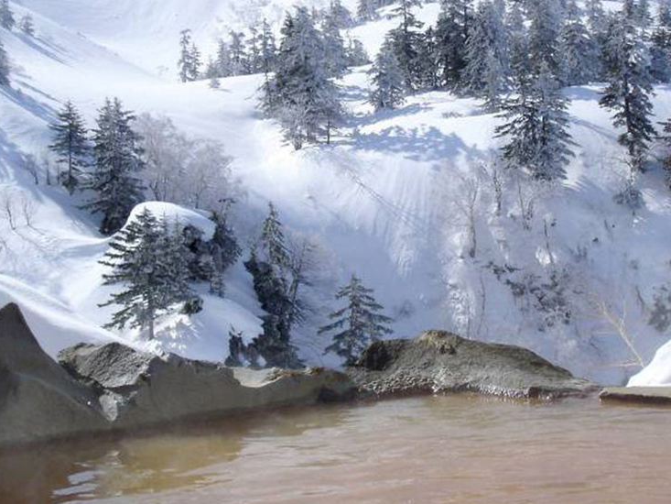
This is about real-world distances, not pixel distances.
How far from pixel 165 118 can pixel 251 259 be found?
19642 mm

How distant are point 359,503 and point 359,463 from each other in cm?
120

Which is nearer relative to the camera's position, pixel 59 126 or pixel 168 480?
pixel 168 480

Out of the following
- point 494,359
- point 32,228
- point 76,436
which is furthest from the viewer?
point 32,228

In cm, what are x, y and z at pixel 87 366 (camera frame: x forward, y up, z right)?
(824, -105, -229)

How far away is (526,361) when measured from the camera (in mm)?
9050

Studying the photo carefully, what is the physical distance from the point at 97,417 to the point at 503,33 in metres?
67.5

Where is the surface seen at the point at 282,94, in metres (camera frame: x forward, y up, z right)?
(64.86, 11.49, -3.87)

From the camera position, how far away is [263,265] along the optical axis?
46.5 meters

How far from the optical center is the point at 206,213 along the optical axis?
4303 centimetres

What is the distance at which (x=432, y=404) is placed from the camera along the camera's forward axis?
8480 millimetres

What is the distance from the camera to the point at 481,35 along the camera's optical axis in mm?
66385

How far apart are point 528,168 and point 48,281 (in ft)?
90.4

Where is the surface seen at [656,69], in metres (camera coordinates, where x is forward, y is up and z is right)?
(69.61, 14.49, 25.49)

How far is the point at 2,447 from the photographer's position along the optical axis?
22.2 feet

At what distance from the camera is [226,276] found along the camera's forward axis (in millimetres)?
44139

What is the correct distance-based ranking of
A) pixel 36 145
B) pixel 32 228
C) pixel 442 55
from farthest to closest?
pixel 442 55
pixel 36 145
pixel 32 228

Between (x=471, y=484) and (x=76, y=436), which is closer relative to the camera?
(x=471, y=484)

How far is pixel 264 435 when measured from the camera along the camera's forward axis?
736 centimetres

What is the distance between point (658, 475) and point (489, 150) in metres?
51.7

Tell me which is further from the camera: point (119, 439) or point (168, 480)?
point (119, 439)

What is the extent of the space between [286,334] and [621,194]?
2151 centimetres

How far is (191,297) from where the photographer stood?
3527cm
